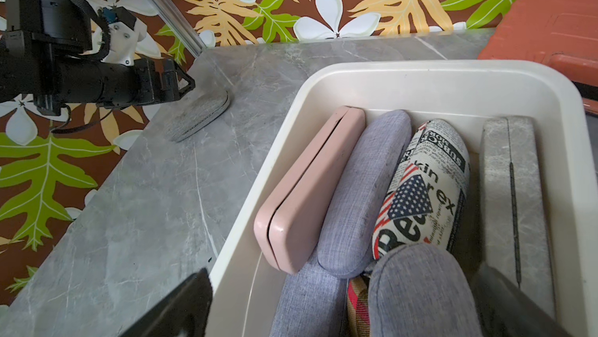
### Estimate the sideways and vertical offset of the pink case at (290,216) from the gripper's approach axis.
3.4 cm to the left; 4.9 cm down

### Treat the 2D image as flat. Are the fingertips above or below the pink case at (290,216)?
Below

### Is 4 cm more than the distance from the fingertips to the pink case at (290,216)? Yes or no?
No

